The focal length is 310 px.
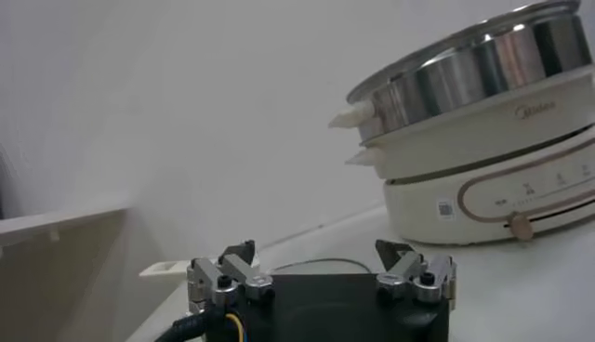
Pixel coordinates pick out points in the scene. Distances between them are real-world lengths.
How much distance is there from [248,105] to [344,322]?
635mm

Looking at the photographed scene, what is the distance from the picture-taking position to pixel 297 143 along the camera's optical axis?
71.9 cm

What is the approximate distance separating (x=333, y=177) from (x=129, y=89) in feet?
1.673

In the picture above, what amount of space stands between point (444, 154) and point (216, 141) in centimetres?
51.9

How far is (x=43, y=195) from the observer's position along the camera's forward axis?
692mm

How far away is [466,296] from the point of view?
0.256 metres

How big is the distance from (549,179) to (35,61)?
0.956 m

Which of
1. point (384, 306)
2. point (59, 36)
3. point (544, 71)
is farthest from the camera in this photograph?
point (59, 36)

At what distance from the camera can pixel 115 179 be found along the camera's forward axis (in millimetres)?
699

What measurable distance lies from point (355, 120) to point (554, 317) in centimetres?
26.9

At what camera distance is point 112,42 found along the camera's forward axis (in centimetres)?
69.2

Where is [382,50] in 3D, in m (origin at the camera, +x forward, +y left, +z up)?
(0.724, -0.201, 0.297)

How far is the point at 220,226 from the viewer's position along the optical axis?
71.5 cm

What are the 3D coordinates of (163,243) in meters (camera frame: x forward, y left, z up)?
(0.709, 0.312, -0.155)

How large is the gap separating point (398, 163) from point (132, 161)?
0.600 metres

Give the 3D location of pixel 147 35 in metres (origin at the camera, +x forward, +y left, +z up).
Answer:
(0.695, 0.344, 0.320)

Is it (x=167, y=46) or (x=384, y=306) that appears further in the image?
(x=167, y=46)

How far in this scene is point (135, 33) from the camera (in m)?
0.694

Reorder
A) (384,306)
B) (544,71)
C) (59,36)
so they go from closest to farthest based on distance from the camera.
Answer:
(384,306)
(544,71)
(59,36)

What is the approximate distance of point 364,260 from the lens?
41.7cm

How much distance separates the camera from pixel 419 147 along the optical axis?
0.341m

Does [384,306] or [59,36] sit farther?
[59,36]

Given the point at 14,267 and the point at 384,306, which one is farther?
the point at 14,267
